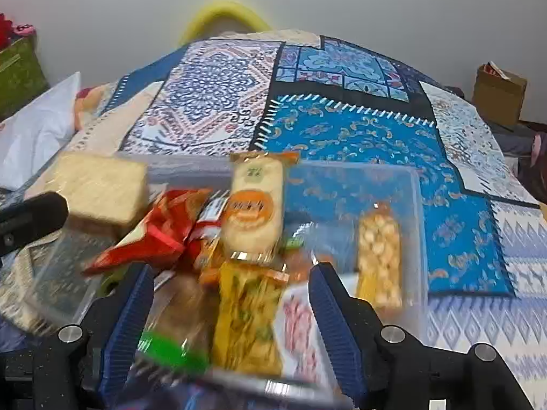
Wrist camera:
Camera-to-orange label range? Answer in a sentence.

The orange label has a depth from the camera of 199 millimeters.

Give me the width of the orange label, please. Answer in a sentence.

The orange label has a width of 29 millimeters.

